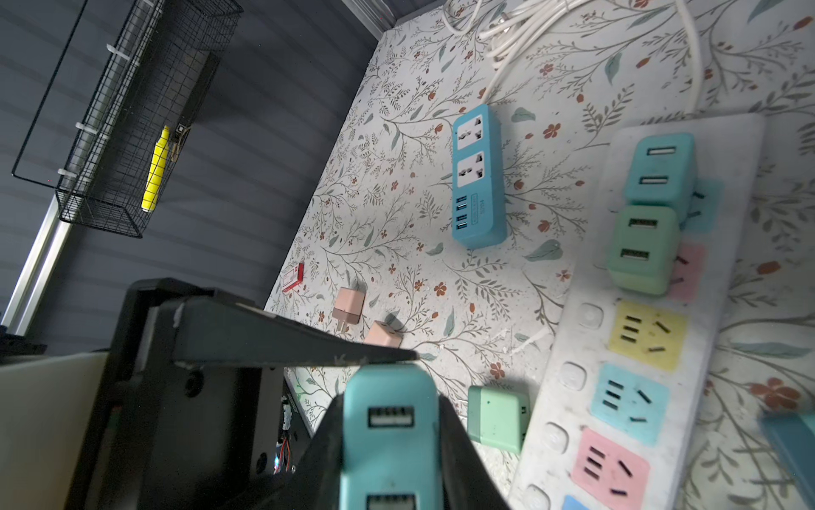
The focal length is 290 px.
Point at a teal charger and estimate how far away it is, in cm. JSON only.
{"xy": [392, 457], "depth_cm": 7.3}
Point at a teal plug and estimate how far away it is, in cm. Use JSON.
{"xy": [660, 181], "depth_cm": 16.4}
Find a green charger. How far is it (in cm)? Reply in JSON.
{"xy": [499, 411], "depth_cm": 23.4}
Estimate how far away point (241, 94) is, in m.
0.586
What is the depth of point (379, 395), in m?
0.076
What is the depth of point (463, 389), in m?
0.289
